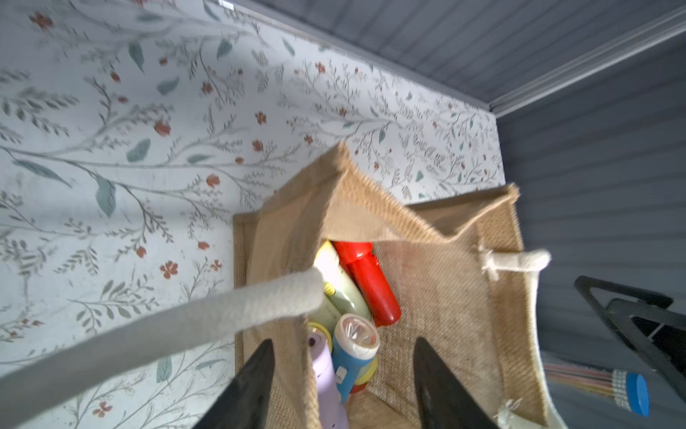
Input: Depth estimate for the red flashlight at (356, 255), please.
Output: The camera is separated from the red flashlight at (356, 255) by 10.7 inches.
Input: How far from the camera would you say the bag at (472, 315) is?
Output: The camera sees the bag at (472, 315) at a depth of 9.1 inches.
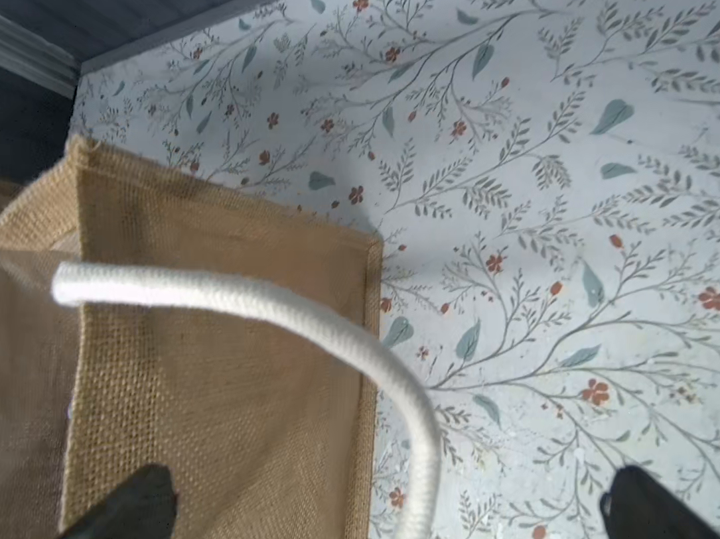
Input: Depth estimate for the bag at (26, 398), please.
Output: The camera is separated from the bag at (26, 398) by 11.4 inches.
